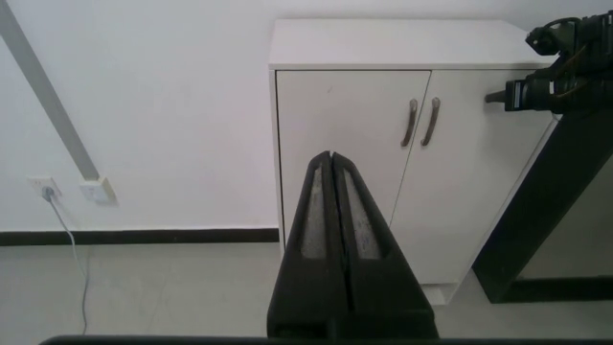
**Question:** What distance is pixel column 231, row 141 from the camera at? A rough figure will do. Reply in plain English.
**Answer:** 80 centimeters from the camera.

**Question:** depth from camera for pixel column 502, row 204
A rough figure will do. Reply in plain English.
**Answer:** About 63 centimeters.

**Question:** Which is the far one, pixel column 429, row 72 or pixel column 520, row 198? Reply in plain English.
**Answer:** pixel column 520, row 198

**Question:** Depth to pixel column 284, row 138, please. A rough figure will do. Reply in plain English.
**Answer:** That's 49 centimeters.

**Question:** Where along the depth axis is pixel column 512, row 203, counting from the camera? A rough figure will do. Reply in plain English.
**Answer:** Roughly 79 centimeters.

